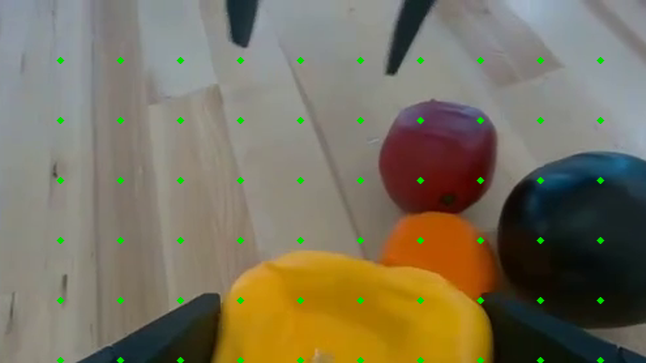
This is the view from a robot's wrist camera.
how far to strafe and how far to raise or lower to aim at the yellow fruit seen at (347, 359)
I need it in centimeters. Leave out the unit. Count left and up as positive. [+0.3, -0.1]
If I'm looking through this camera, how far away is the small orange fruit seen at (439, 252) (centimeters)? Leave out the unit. 14.6
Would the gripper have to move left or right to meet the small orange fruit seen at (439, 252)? right
